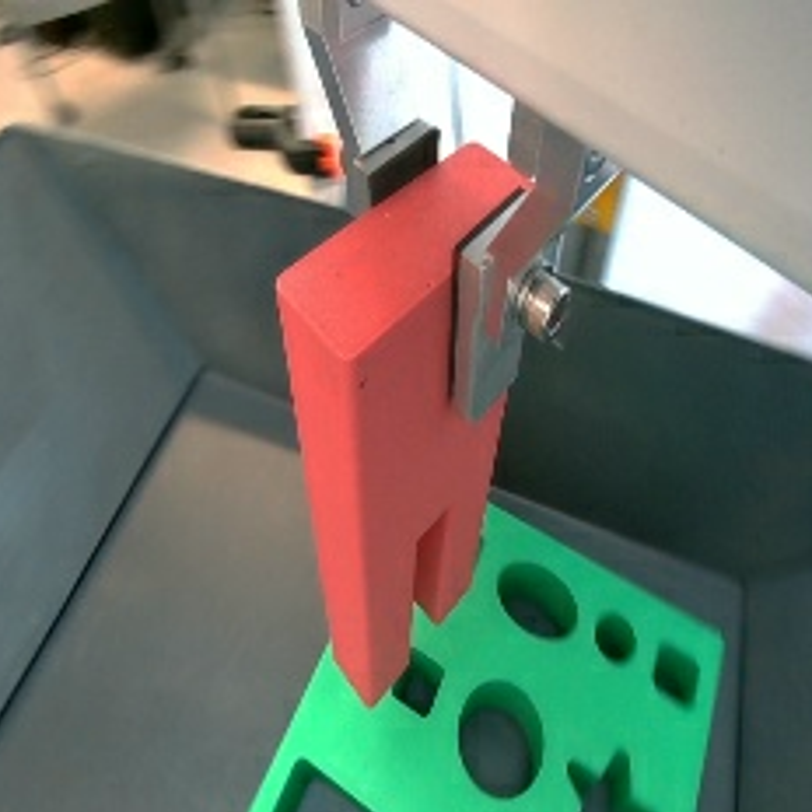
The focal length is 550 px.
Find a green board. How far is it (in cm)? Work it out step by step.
Pixel: (551, 736)
Edges: (310, 689), (700, 757)
Apparent size = √((700 − 310)² + (757 − 689)²) = 396 px
Real size ≈ 24.0 cm
Depth = focal length × real size / apparent size = 550 × 24.0 / 396 = 33.3 cm
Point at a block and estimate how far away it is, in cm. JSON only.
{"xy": [397, 481], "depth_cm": 15.5}
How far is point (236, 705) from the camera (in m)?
0.394
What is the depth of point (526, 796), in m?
0.319
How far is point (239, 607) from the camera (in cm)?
42.5
